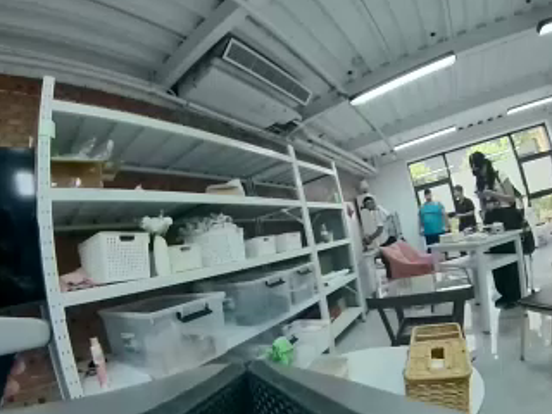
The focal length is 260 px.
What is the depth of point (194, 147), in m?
1.715
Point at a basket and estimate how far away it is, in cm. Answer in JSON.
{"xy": [109, 256], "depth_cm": 103.0}
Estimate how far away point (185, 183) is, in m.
2.164
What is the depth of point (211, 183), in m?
2.382
